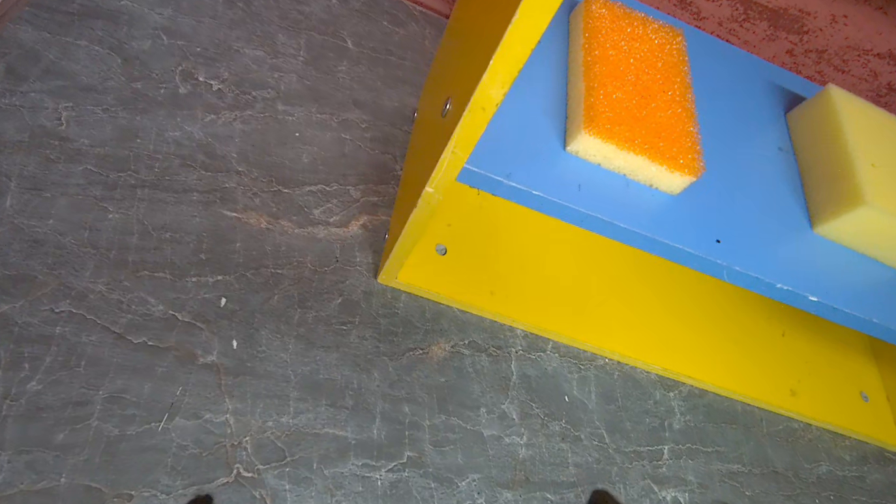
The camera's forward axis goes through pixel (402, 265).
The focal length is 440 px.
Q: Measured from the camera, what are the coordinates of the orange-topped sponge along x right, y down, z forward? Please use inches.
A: (4.8, -2.6, 9.1)
